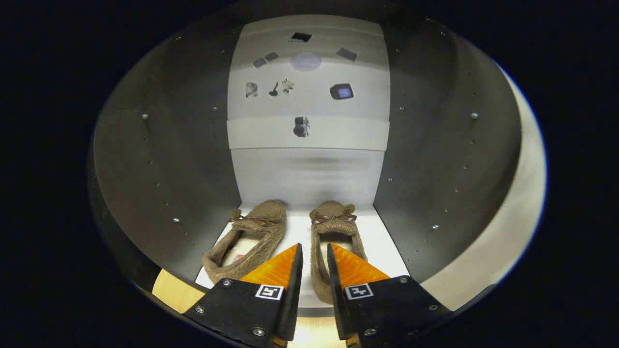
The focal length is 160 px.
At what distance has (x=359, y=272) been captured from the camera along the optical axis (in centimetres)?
8.5

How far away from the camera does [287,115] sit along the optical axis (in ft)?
0.93

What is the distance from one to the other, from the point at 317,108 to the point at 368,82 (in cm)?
12.8

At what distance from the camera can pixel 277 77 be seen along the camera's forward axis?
0.25 meters

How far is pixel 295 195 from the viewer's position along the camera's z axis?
0.37m

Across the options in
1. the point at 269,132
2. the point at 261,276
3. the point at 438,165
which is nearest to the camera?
the point at 261,276

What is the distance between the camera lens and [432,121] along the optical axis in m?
0.15

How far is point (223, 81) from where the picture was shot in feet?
0.73

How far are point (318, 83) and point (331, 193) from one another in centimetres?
27.5

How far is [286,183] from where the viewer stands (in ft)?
1.16

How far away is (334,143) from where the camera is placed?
30.8cm

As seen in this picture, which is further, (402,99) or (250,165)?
(250,165)

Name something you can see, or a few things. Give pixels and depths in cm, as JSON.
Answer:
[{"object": "dark-walled shoe cabinet", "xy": [387, 251], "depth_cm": 23.7}]

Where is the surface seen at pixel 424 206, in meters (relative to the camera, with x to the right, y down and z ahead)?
(0.157, 0.043, 0.183)

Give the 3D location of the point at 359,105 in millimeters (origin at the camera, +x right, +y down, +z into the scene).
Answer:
(90, -171, 272)

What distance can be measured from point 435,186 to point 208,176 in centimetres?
35.5

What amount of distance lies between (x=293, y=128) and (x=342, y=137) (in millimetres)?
100

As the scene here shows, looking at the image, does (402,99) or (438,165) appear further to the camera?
(402,99)
